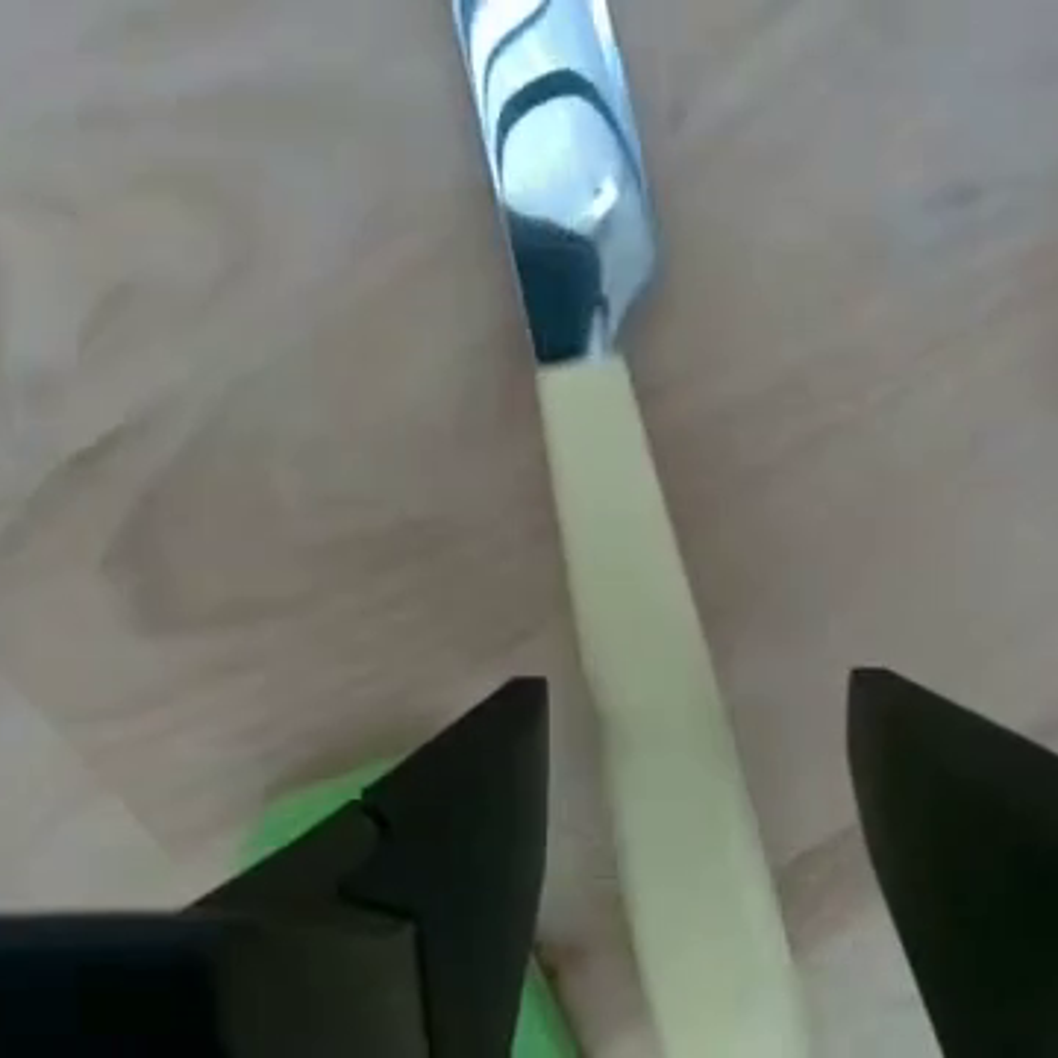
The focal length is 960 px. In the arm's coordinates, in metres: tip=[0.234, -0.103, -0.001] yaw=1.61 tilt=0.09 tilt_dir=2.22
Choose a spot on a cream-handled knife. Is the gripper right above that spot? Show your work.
Cream-handled knife: pixel (624, 636)
Where the gripper would land: (689, 704)
Error right in the image: about -0.008 m
Error up in the image: about 0.008 m
Image right, in the arm's axes = (cos(yaw), sin(yaw)) = (cos(1.61), sin(1.61)) = (-0.039, 0.999)
Image up, in the arm's axes = (-sin(yaw), cos(yaw)) = (-0.999, -0.039)
Move = error right * image right + error up * image up = -0.008 * (-0.039, 0.999) + 0.008 * (-0.999, -0.039) = (-0.008, -0.008) m
Goal = tip + move = (0.234, -0.103) + (-0.008, -0.008) = (0.226, -0.111) m
Distance to move = sqrt((-0.008)^2 + (-0.008)^2) = 0.011 m
Lined up (within 0.02 m)? 0.011 < 0.02, so yes
